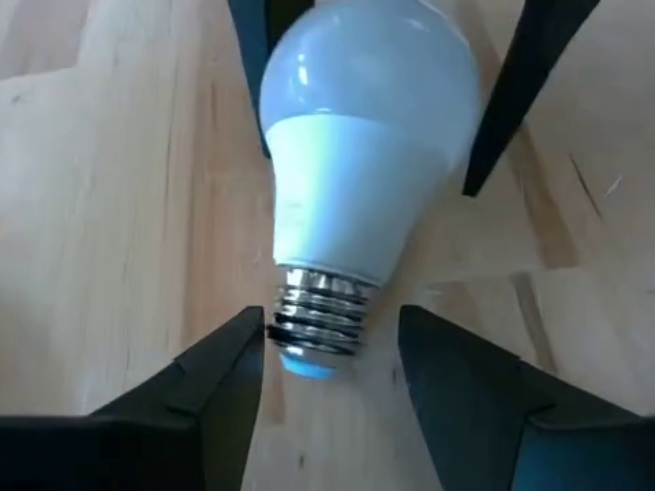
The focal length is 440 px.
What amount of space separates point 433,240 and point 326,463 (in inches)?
2.76

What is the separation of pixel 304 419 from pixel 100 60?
0.587ft

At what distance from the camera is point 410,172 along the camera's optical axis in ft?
0.35

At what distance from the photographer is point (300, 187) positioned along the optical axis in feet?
0.35

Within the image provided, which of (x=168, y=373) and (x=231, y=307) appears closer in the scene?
(x=168, y=373)

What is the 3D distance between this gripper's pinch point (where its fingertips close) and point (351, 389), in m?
0.02

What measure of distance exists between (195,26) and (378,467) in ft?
0.63

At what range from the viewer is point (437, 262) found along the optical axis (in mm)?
134

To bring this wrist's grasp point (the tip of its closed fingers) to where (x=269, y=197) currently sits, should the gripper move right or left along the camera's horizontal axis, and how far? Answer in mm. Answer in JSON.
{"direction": "left", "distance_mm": 23}

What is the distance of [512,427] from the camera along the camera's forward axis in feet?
0.20

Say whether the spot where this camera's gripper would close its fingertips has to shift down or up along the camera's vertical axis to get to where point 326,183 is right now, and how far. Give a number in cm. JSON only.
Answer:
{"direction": "up", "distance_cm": 3.5}

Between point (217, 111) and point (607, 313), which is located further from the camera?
point (217, 111)

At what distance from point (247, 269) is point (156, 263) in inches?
1.25

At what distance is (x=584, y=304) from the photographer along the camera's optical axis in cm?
12.4

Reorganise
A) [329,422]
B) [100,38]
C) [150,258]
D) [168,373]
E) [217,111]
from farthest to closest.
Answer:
1. [100,38]
2. [217,111]
3. [150,258]
4. [329,422]
5. [168,373]

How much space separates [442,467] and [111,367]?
0.10 meters

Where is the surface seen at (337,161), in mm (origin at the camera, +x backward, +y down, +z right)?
(-103, -19, 2)

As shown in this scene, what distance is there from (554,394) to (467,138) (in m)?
0.07

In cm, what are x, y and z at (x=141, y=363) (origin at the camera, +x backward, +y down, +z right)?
(-12.8, 3.5, -5.6)

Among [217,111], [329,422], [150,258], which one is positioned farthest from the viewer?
[217,111]

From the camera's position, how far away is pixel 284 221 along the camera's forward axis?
110 mm

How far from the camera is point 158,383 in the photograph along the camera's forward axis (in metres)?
0.06

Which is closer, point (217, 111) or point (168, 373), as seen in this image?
point (168, 373)

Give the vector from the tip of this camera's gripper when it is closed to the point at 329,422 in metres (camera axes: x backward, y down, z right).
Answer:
(-0.007, 0.027, -0.002)

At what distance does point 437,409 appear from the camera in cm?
8.6

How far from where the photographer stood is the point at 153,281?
0.14m

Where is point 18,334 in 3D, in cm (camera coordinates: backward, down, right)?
(-13.6, 2.9, -10.1)
